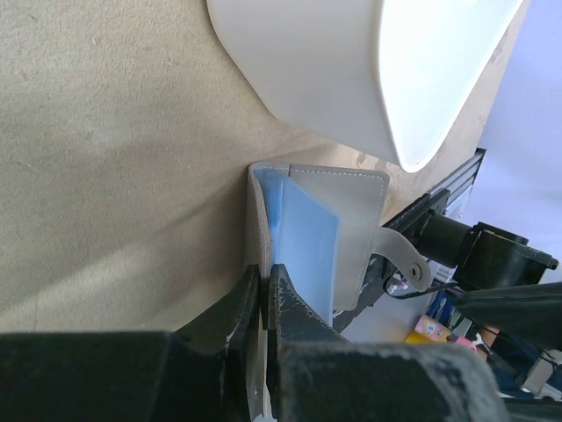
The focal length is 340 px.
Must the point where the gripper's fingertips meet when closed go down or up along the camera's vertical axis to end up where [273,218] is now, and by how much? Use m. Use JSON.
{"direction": "up", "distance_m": 0.023}

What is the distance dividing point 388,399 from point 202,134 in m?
0.143

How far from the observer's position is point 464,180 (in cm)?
63.7

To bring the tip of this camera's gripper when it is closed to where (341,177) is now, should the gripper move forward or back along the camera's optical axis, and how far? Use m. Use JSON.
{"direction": "forward", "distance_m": 0.049}

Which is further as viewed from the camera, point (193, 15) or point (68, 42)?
point (193, 15)

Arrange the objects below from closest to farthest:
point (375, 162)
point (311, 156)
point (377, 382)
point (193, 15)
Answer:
point (377, 382)
point (193, 15)
point (311, 156)
point (375, 162)

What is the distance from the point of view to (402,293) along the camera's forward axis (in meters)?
0.536

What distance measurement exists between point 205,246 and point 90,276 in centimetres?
5.9

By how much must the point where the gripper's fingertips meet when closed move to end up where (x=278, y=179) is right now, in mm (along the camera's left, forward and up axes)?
(-5, 35, 43)

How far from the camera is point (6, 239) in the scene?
0.364 ft

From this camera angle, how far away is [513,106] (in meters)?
0.594

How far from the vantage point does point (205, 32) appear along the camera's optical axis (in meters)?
0.135

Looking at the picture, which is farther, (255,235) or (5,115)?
(255,235)

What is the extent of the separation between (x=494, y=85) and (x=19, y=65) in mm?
631

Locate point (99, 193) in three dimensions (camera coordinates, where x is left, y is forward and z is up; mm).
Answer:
(71, 129, 8)

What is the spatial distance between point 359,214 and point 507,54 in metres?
0.495

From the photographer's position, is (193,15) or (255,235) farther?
(255,235)

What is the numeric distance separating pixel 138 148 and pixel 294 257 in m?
0.093

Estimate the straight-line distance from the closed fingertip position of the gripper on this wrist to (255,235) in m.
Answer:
0.020

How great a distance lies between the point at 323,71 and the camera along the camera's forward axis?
10.8cm

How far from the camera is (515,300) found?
15.0 centimetres

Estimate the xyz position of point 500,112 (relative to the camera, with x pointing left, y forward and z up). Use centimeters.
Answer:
(-38.9, 61.0, 18.4)

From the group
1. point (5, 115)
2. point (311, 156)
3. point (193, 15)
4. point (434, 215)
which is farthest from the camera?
point (434, 215)

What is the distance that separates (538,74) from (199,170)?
0.637 m

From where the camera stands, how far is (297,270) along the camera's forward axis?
182 mm

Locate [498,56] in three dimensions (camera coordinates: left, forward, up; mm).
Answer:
(-310, 491, 229)

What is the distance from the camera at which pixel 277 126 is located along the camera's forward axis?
190mm
